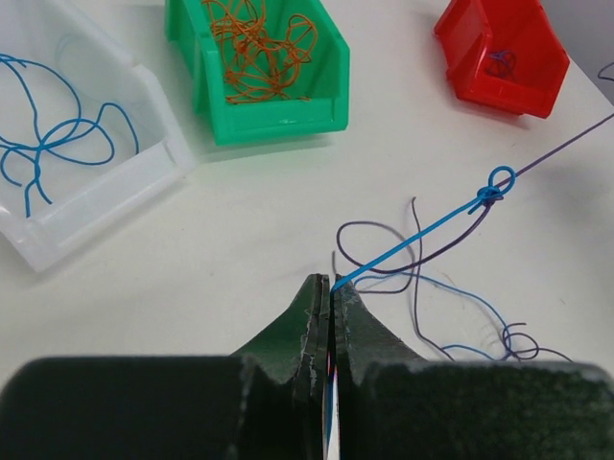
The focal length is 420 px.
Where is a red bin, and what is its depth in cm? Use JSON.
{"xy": [507, 57], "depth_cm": 55.4}
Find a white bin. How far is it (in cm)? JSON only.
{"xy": [41, 31], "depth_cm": 29.2}
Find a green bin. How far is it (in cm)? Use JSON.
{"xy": [275, 119], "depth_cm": 33.5}
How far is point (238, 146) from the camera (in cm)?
35.8
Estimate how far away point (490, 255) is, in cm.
39.6
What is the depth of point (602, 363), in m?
0.380
